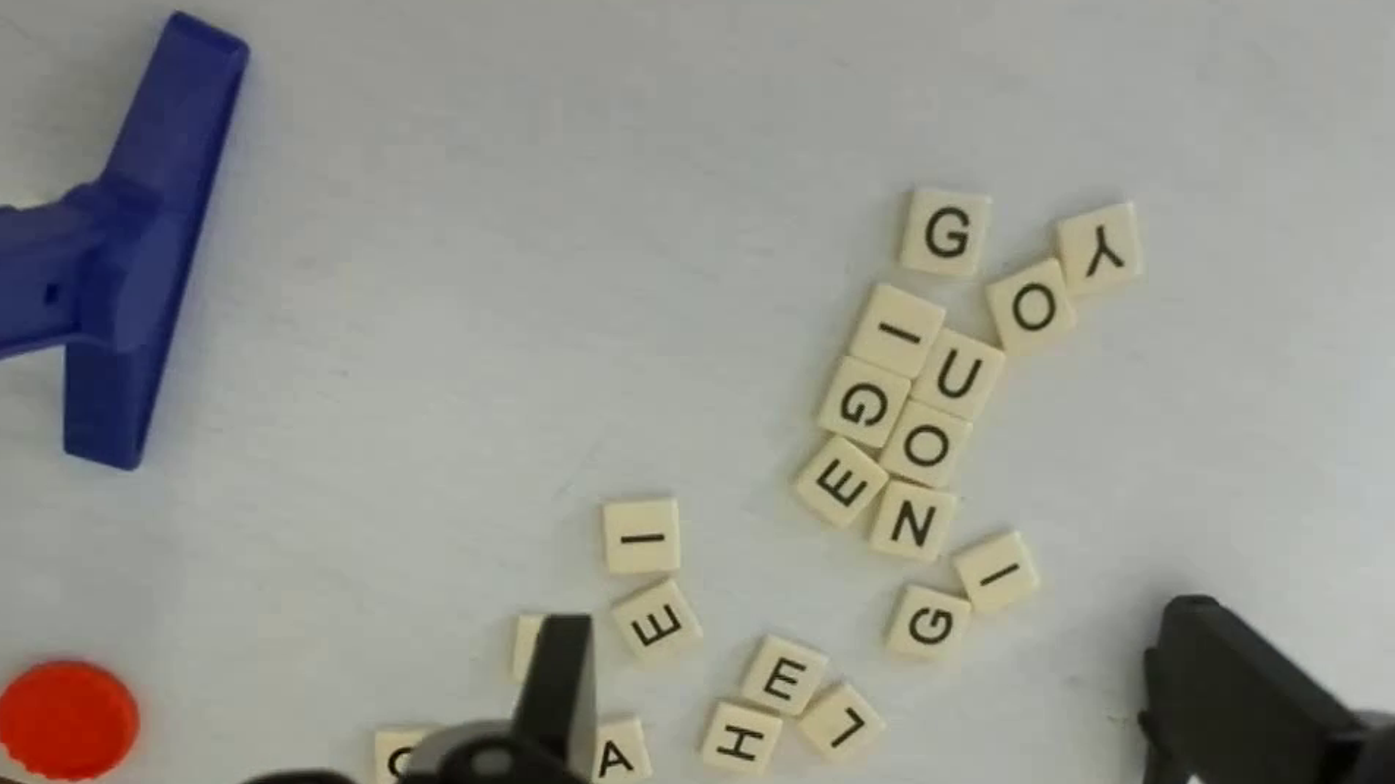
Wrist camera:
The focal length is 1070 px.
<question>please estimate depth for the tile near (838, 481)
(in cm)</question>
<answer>~27 cm.</answer>
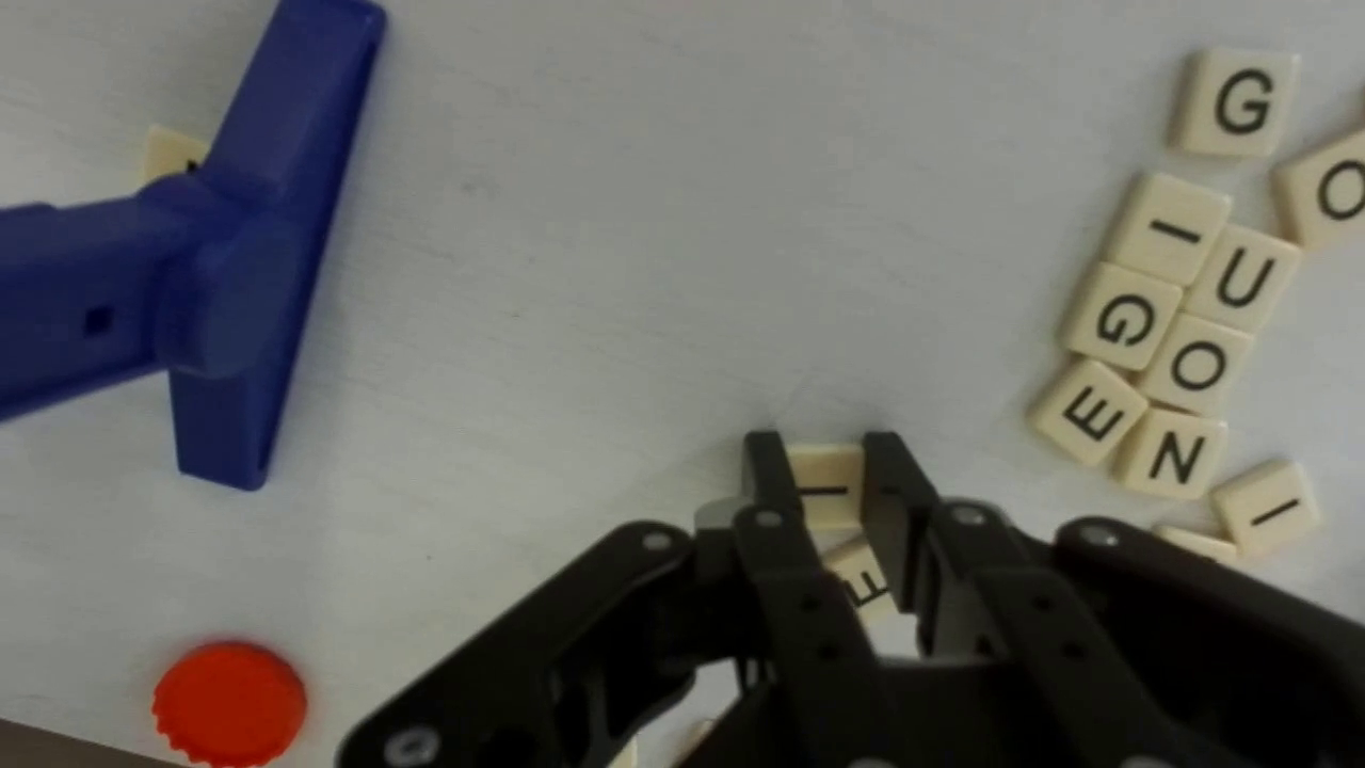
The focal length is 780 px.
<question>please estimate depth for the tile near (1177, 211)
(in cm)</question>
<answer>~15 cm.</answer>
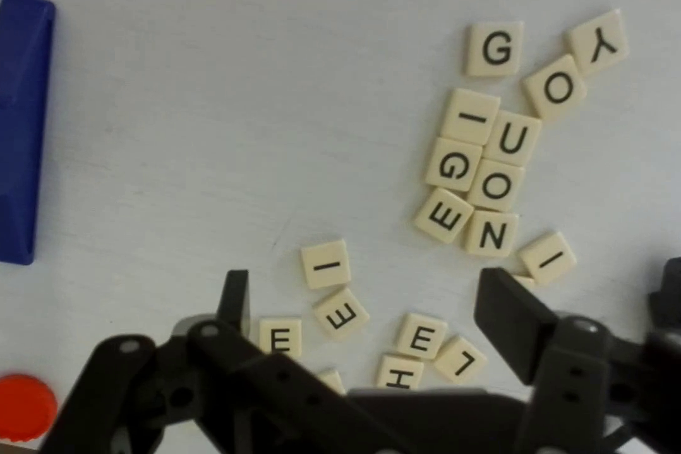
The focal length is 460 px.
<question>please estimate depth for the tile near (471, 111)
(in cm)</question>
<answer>~18 cm.</answer>
